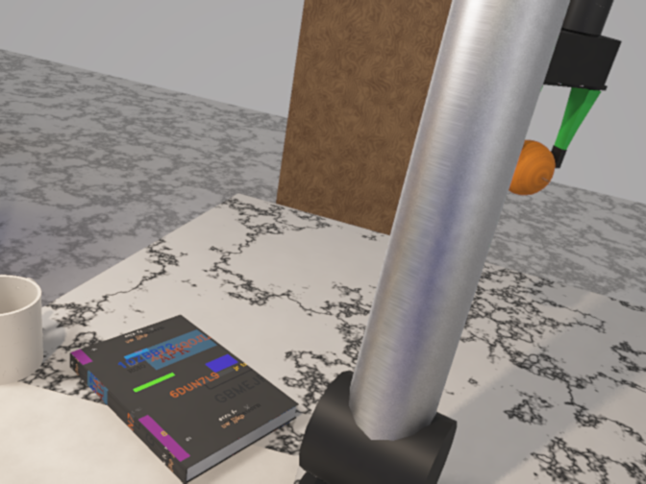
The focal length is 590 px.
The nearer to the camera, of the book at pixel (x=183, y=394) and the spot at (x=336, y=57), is the book at pixel (x=183, y=394).
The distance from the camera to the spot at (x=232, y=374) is 70 cm.
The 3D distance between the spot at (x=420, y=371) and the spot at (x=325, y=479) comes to 13 cm.
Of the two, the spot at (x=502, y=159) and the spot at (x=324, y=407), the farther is the spot at (x=324, y=407).
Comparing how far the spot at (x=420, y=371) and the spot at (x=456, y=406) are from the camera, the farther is the spot at (x=456, y=406).
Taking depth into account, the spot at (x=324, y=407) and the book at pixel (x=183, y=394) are 23 cm apart.
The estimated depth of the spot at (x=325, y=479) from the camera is 50 cm.
